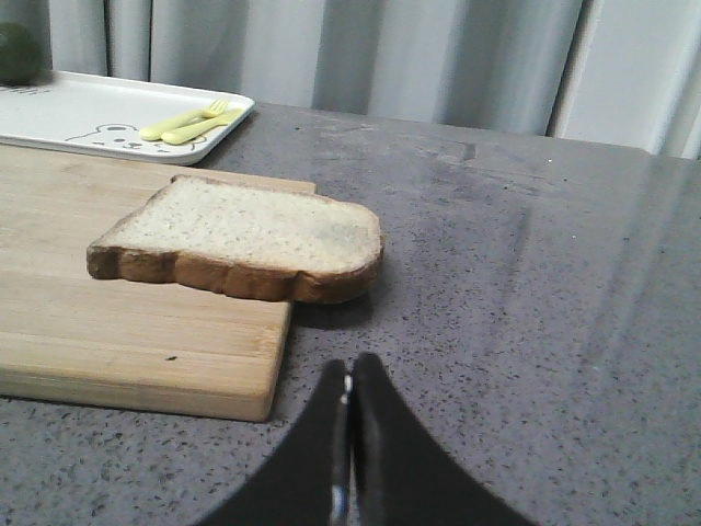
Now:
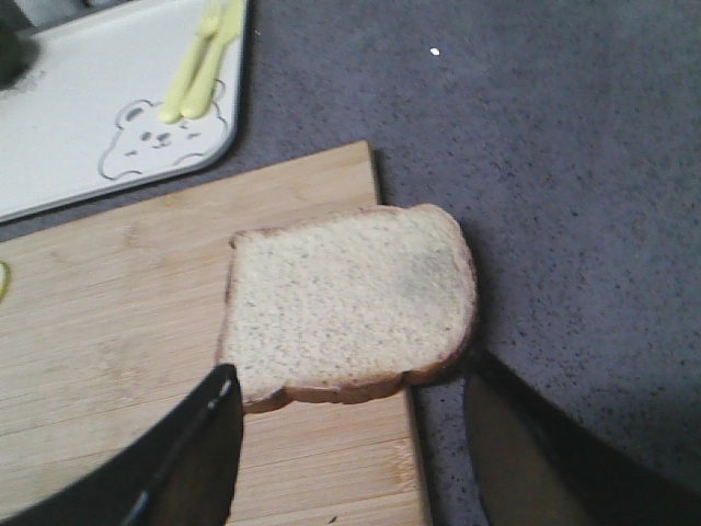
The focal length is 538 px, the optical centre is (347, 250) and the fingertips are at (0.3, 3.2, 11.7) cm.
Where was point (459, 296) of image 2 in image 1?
[365, 249]
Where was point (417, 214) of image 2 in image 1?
[346, 206]
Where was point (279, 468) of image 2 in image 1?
[133, 316]
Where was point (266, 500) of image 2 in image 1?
[104, 331]
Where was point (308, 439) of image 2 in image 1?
[175, 307]
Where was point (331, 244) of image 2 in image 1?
[265, 200]
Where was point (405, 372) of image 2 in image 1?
[300, 271]
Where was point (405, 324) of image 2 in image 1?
[312, 250]
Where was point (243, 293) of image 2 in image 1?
[168, 201]
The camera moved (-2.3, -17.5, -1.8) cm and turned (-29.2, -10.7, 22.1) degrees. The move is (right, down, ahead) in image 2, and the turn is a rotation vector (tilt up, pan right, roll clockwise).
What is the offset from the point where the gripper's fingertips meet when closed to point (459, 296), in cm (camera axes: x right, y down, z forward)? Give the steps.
Same point in image 1: (365, 249)
Lens distortion: small
With the camera's turn undone = (365, 249) rotated by (29.2, 10.7, -22.1) degrees = (416, -79)
Disparity in y = -79 - 296 = -375 px
Pixels from centre = -79 - 250 = -329 px
Depth = (focal length · move down - pixels from centre · move ahead) / disparity = (538 · (-17.5) - (-329) · (-1.8)) / (-375) = (-9415 - 592.2) / (-375) = -10007.2 / (-375) = 26.7 cm
Right of the camera = (x - centre x) · depth / focal length = (459 - 347) · 26.7 / 538 = 5.6 cm
Down from the camera = (y - centre y) · depth / focal length = (296 - 250) · 26.7 / 538 = 2.3 cm
From the fingertips = (right, down, depth) - fingertips = (5.6, 2.3, 26.7) - (0.3, 3.2, 11.7) = (5.3, -0.9, 15.0) cm
Would closing now pinch that exact spot? no
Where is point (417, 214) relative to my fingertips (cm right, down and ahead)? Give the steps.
Same point in image 1: (346, 206)
Lens distortion: small
With the camera's turn undone = (346, 206) rotated by (29.2, 10.7, -22.1) degrees = (376, -124)
Disparity in y = -124 - 214 = -338 px
Pixels from centre = -124 - 250 = -374 px
Depth = (focal length · move down - pixels from centre · move ahead) / disparity = (538 · (-17.5) - (-374) · (-1.8)) / (-338) = (-9415 - 673.2) / (-338) = -10088.2 / (-338) = 29.8 cm
Right of the camera = (x - centre x) · depth / focal length = (417 - 347) · 29.8 / 538 = 3.9 cm
Down from the camera = (y - centre y) · depth / focal length = (214 - 250) · 29.8 / 538 = -2.0 cm
From the fingertips = (right, down, depth) - fingertips = (3.9, -2.0, 29.8) - (0.3, 3.2, 11.7) = (3.6, -5.2, 18.1) cm
Would closing now pinch that exact spot? no
